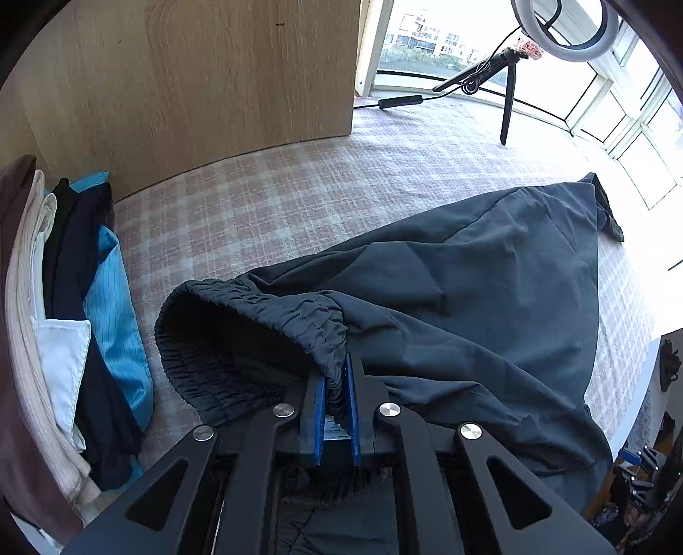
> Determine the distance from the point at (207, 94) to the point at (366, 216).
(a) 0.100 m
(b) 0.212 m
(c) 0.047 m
b
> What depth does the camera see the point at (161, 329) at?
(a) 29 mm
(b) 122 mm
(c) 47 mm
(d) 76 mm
b
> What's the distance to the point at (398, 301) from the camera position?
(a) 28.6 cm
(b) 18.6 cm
b
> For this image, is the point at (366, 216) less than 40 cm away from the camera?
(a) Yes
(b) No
a
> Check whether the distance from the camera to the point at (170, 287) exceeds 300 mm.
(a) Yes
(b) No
b
